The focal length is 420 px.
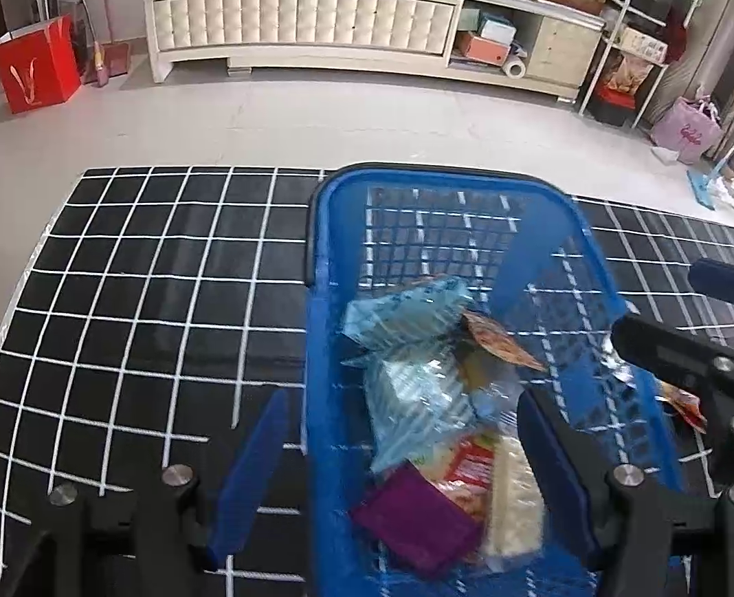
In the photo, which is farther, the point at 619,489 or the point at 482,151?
the point at 482,151

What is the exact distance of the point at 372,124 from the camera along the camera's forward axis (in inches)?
49.78

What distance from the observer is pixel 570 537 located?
6.9 centimetres

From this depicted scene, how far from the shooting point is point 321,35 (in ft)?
4.240

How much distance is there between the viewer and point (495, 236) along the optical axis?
30.8 cm

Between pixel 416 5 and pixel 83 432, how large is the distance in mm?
1502

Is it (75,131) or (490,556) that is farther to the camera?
(75,131)

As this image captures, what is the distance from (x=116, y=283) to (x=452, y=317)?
0.984ft

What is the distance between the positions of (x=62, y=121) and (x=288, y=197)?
1.501 m

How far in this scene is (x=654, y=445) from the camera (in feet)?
0.560

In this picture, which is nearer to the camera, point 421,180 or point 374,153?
point 421,180

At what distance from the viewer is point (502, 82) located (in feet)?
4.741

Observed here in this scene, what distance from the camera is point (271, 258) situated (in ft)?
1.233

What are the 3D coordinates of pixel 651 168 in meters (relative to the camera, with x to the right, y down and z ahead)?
(1.139, -0.515, 1.355)

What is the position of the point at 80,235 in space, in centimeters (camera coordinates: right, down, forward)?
(-30.8, -6.2, 37.1)

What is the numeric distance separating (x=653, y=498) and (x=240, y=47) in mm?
1648

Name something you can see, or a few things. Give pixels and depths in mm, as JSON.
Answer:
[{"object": "checked cloth", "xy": [154, 300], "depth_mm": 339}]

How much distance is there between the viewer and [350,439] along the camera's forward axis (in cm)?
28.9
